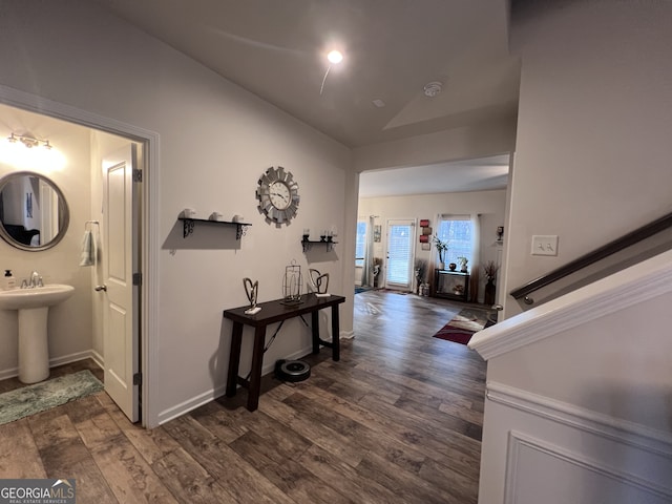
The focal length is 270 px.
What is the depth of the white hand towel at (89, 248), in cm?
265.0
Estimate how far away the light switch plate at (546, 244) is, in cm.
178.4
